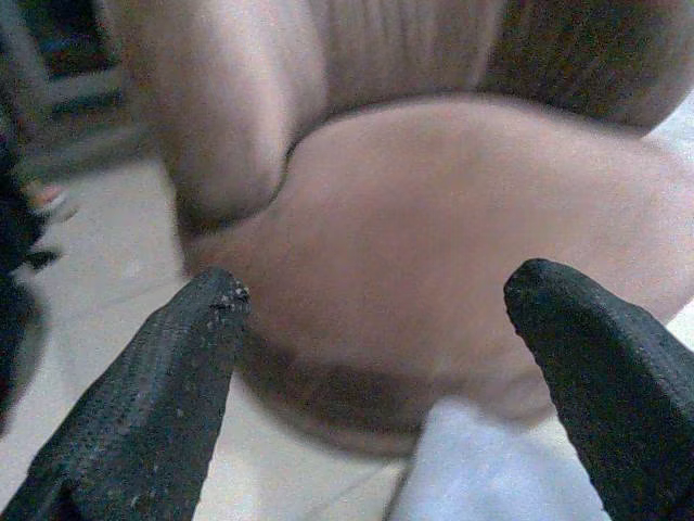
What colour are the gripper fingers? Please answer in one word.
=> Black
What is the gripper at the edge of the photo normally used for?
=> Grasping and holding objects
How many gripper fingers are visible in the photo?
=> There are two gripper fingers visible.
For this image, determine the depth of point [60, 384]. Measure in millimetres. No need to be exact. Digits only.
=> 818
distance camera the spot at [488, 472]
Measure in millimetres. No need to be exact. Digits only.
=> 473
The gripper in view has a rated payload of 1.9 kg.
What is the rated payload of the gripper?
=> 1.9 kg
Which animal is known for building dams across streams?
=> The beaver
